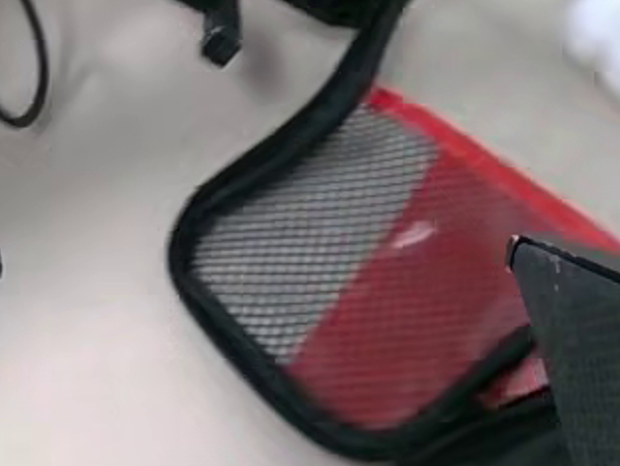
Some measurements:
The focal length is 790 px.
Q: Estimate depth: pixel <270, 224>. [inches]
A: Roughly 10.9in.
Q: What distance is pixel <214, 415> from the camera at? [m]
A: Roughly 0.249m.
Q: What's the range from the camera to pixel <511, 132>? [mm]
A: Roughly 320mm.
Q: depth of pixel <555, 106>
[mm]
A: Roughly 327mm.
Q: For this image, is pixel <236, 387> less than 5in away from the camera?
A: No.
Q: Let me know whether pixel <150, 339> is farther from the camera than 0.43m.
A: No.
